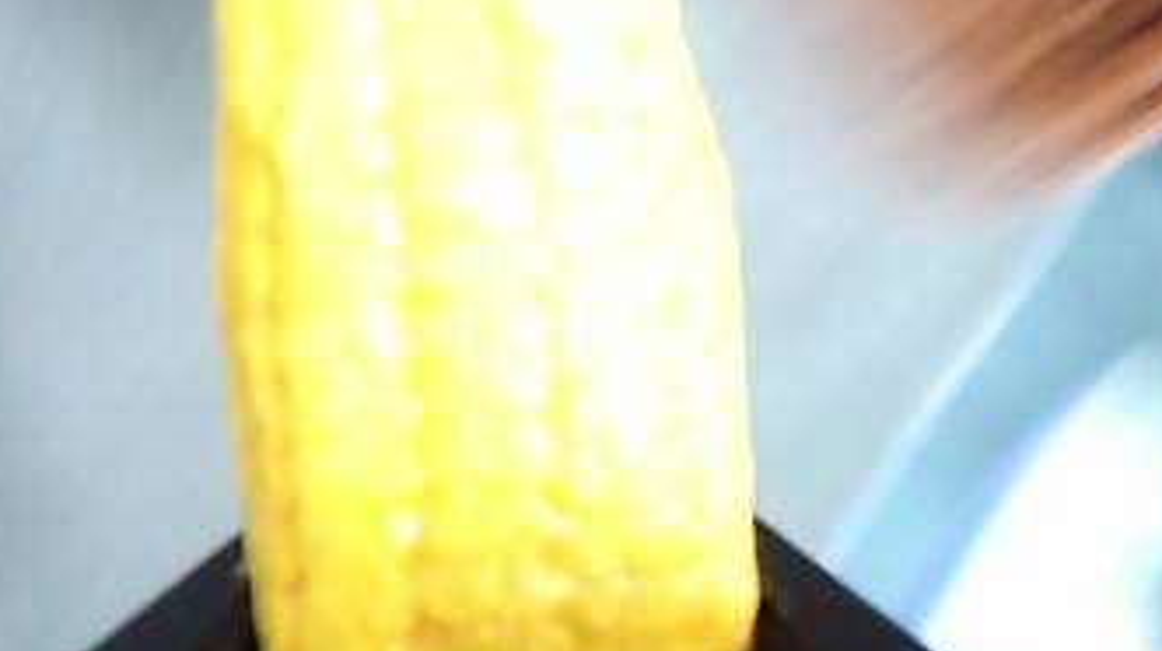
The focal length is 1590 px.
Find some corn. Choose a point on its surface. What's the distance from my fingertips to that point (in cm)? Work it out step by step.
Where the fingertips would meet: at (505, 568), depth ~ 13.3 cm
Corn: at (474, 246), depth ~ 10.1 cm
Forward = object depth - fingertip depth = 10.1 - 13.3 = -3.2 cm
Right of the fingertips ~ -0.2 cm
Down from the fingertips ~ -2.7 cm
Total distance = sqrt(forward**2 + right**2 + down**2) = sqrt((-3.2)**2 + (-0.2)**2 + (-2.7)**2) = 4.2 cm
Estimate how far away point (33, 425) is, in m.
0.31
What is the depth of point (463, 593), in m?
0.10
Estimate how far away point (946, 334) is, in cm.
42.7
